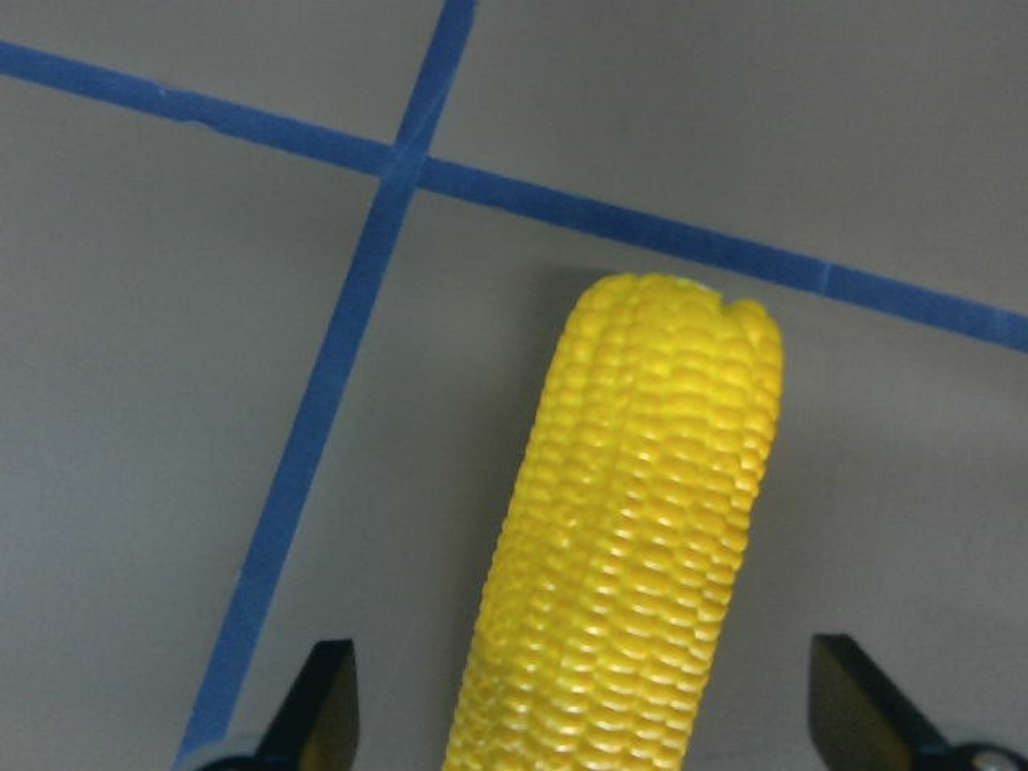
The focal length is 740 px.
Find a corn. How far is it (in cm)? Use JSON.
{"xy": [619, 554], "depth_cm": 14.3}
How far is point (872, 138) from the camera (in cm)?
20.5
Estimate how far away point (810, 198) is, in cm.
20.2
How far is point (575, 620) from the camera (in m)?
0.141
